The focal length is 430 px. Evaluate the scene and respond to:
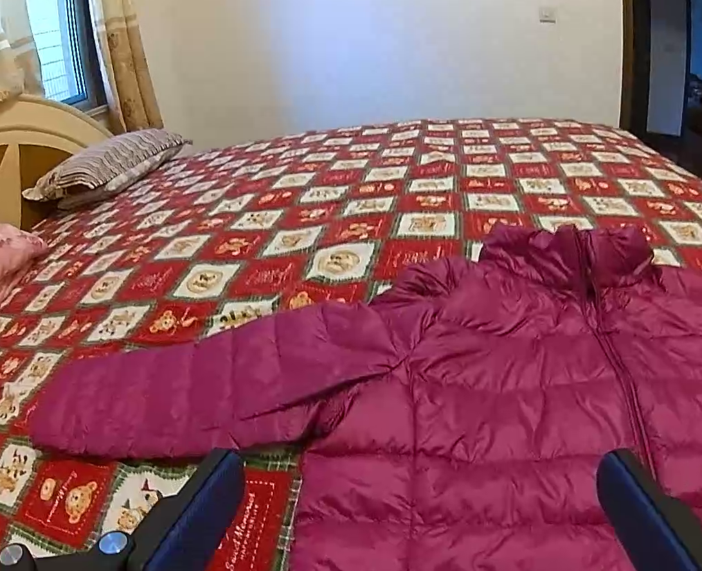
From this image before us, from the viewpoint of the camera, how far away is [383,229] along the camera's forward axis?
23.21 inches

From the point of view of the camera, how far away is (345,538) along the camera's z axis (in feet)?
0.682

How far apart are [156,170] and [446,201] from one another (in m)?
1.181

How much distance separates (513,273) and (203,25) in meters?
2.065

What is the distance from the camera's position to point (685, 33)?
2.486 meters

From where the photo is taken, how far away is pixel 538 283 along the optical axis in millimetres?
391

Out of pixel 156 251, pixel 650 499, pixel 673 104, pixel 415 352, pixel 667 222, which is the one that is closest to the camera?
pixel 650 499

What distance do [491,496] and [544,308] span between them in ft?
0.671

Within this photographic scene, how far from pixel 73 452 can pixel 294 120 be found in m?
1.920

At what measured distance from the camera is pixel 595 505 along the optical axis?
0.616ft

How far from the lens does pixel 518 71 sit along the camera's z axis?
1.744m

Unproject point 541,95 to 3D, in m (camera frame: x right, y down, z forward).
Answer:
(0.865, -0.936, 1.785)

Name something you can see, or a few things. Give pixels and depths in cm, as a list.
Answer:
- red patchwork quilt (248, 240): 65.2 cm
- magenta puffer jacket (518, 406): 27.0 cm
- striped pillow (110, 167): 119.8 cm

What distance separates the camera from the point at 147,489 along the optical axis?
11.02 inches

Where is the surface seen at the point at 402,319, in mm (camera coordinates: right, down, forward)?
(43, 28, 358)

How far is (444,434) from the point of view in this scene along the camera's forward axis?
0.257m

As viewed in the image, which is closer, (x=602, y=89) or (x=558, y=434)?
(x=558, y=434)
